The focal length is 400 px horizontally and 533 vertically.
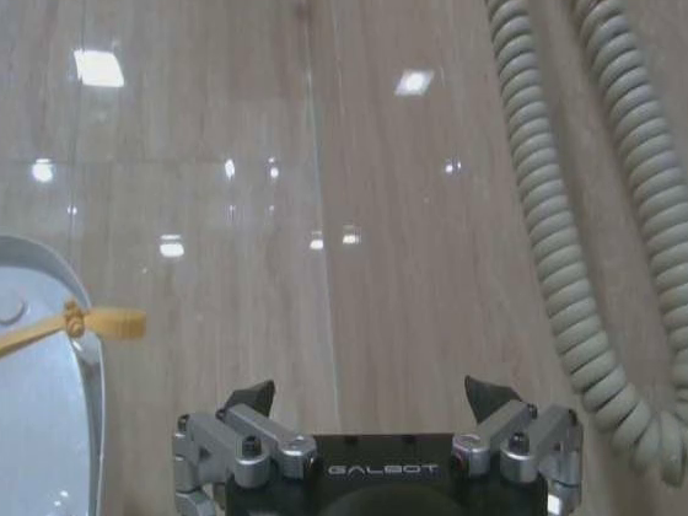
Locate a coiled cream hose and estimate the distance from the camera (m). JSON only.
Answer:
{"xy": [662, 197], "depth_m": 0.147}

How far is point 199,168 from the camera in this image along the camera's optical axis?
82.2 centimetres

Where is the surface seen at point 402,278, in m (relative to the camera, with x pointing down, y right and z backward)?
(0.016, 0.062, -0.412)

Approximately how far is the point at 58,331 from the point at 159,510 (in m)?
0.342

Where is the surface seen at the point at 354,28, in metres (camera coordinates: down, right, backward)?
(-0.245, 0.016, -0.570)

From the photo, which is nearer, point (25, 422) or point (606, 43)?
point (606, 43)

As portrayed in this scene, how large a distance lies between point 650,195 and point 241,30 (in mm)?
926

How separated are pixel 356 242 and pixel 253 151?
37.2 cm

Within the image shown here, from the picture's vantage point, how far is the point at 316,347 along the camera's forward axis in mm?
775

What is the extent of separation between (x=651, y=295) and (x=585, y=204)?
0.046 metres

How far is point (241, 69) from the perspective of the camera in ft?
2.939

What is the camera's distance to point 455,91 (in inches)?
11.74

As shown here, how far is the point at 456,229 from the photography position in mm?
300

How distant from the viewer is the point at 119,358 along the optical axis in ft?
2.309

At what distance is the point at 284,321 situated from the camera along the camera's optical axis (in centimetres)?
77.8

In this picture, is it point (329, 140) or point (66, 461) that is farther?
point (329, 140)

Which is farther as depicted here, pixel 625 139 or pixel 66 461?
pixel 66 461

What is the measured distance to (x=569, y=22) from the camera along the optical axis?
19.1 cm
